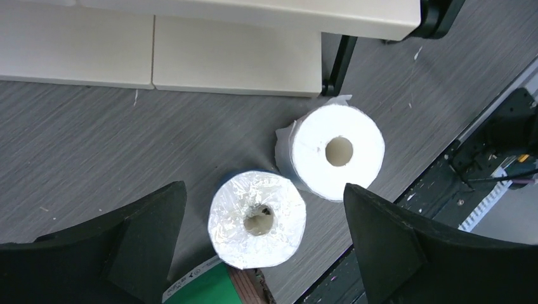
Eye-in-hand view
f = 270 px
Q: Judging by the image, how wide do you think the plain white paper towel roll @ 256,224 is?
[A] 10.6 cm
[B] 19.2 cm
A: [A]
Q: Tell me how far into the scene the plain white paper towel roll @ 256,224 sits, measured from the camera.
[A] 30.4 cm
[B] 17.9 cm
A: [A]
